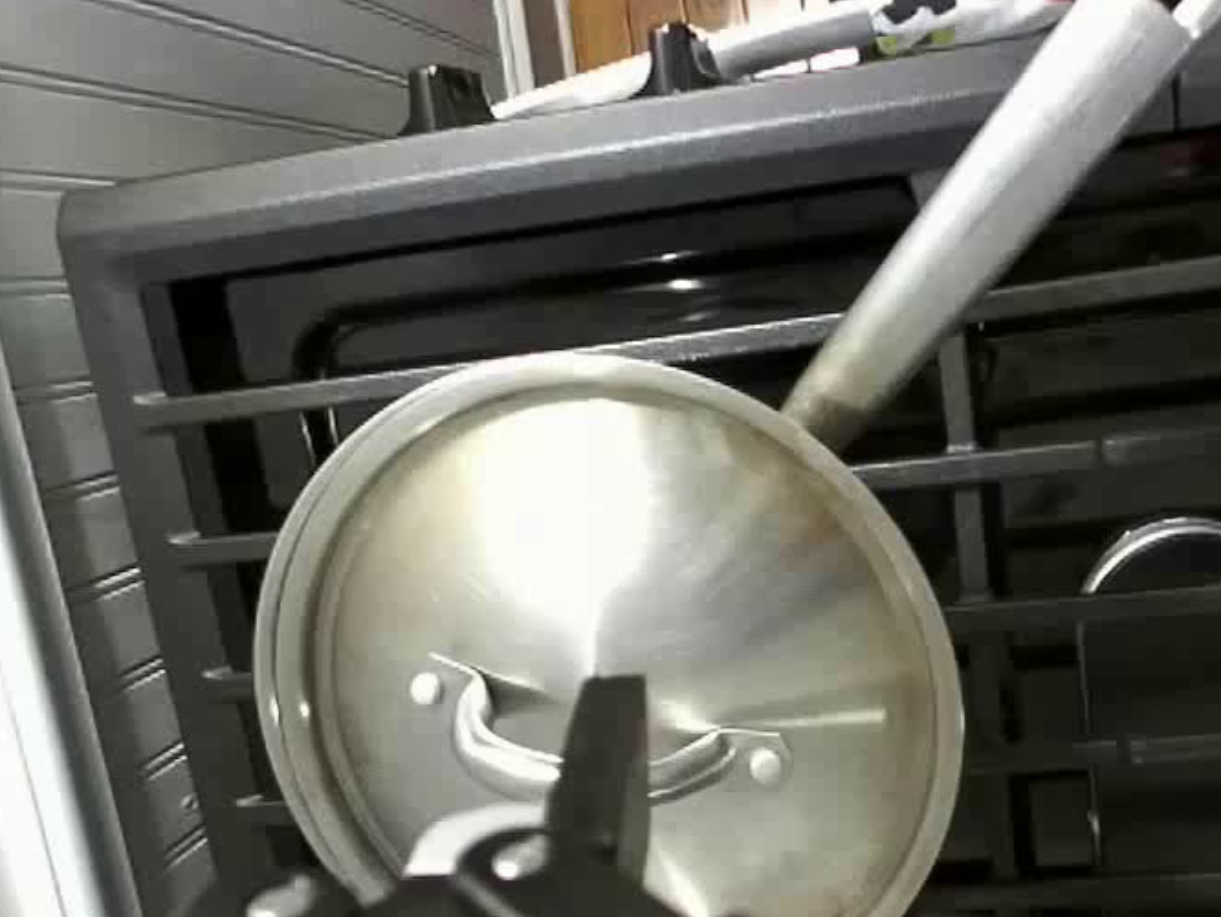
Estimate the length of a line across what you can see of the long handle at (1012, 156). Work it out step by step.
Actual size: about 2.6 cm
Opposite edges: (979, 130), (1065, 199)
Size in pixels = sqrt((1065 - 979)^2 + (199 - 130)^2) = 110 px
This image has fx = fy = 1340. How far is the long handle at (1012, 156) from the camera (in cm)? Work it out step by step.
Distance from the camera = focal length * actual size / size in pixels = 1340 * 2.6 / 110 = 31.7 cm
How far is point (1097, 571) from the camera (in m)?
0.453
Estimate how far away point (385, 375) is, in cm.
47.5
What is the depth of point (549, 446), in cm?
35.6
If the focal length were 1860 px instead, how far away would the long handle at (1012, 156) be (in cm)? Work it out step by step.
Distance from the camera = focal length * actual size / size in pixels = 1860 * 2.6 / 110 = 44.0 cm
